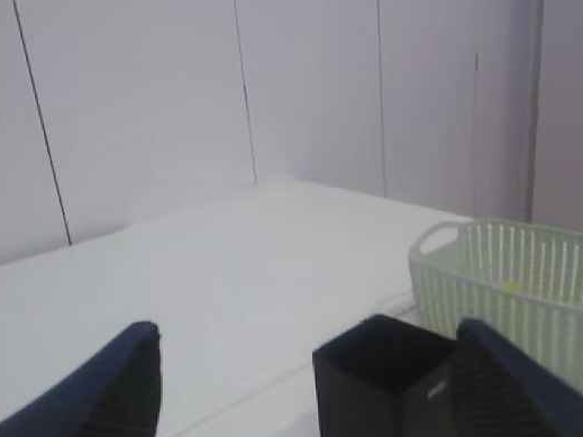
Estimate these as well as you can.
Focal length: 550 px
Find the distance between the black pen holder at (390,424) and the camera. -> roughly 33.9 cm
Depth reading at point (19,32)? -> roughly 85.7 cm
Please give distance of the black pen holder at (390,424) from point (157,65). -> roughly 82.7 cm
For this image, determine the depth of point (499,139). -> roughly 172.1 cm
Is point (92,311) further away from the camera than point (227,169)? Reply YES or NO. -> NO
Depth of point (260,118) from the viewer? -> roughly 115.4 cm
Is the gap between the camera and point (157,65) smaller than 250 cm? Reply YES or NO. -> YES
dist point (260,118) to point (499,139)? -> roughly 91.0 cm
